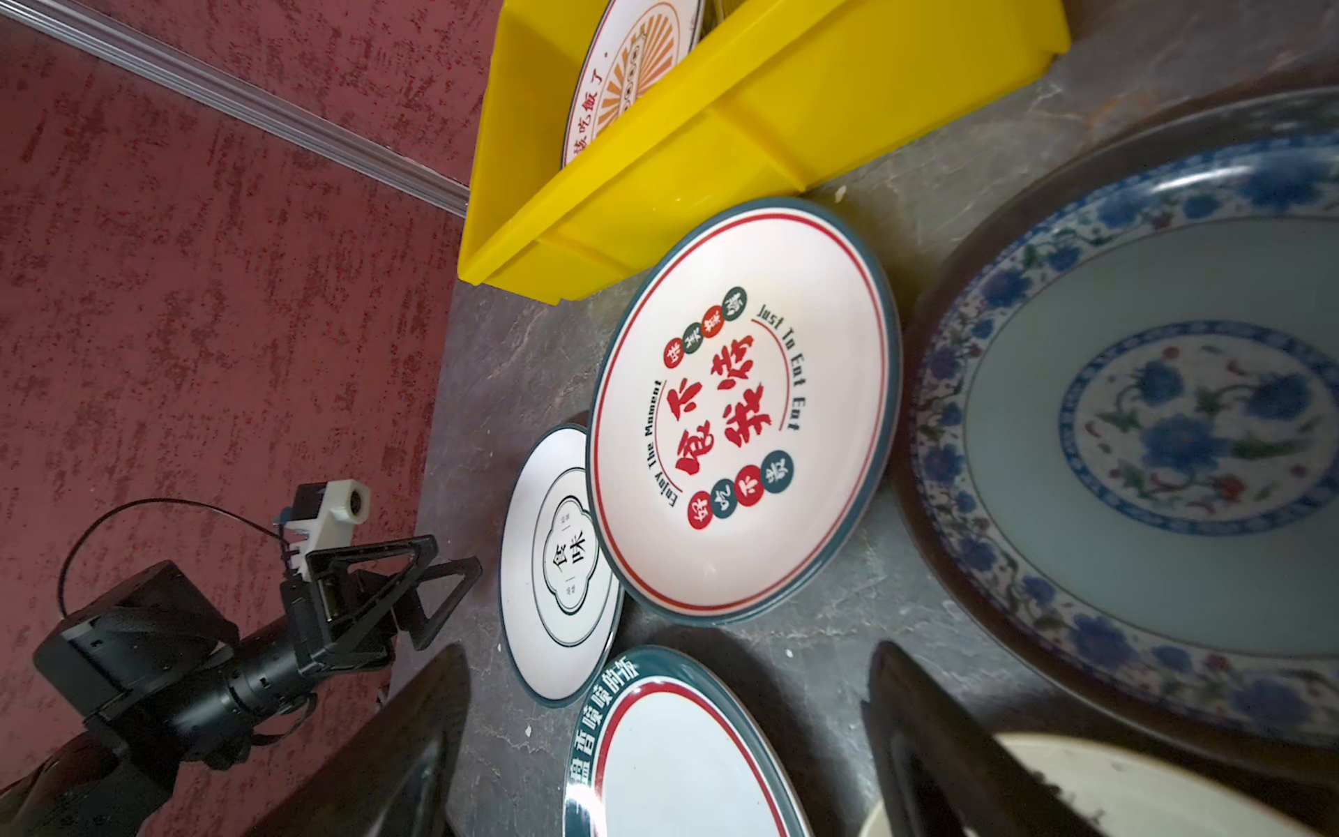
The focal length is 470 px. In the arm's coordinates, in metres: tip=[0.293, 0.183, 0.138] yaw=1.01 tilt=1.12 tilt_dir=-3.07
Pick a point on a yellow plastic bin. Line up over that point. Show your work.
Yellow plastic bin: pixel (811, 85)
Spot straight below the gripper: (924, 633)
Gap right in the picture: about 0.021 m, after correcting for the viewing angle (in raw pixels, the point is left of the landing spot)
Gap up in the picture: about 0.180 m
Picture right, in the arm's axes = (cos(yaw), sin(yaw)) = (cos(1.01), sin(1.01)) = (0.532, 0.847)
Picture up, in the arm's axes = (-sin(yaw), cos(yaw)) = (-0.847, 0.532)
Move = gap right * picture right + gap up * picture up = 0.021 * (0.532, 0.847) + 0.180 * (-0.847, 0.532) = (-0.141, 0.114) m
New position = tip + move = (0.293, 0.183) + (-0.141, 0.114) = (0.152, 0.297) m
Distance to move = sqrt((-0.141)^2 + 0.114^2) = 0.181 m
Lined up already (within 0.02 m)? 0.181 >= 0.02, so no
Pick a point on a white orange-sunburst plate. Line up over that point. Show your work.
White orange-sunburst plate: pixel (648, 33)
Spot straight below the gripper: (924, 633)
Gap right in the picture: about -0.094 m
Gap up in the picture: about 0.352 m
Picture right, in the arm's axes = (cos(yaw), sin(yaw)) = (cos(1.01), sin(1.01)) = (0.532, 0.847)
Picture up, in the arm's axes = (-sin(yaw), cos(yaw)) = (-0.847, 0.532)
Move = gap right * picture right + gap up * picture up = -0.094 * (0.532, 0.847) + 0.352 * (-0.847, 0.532) = (-0.348, 0.108) m
New position = tip + move = (0.293, 0.183) + (-0.348, 0.108) = (-0.055, 0.291) m
Distance to move = sqrt((-0.348)^2 + 0.108^2) = 0.364 m
Lined up already (within 0.02 m)? 0.364 >= 0.02, so no
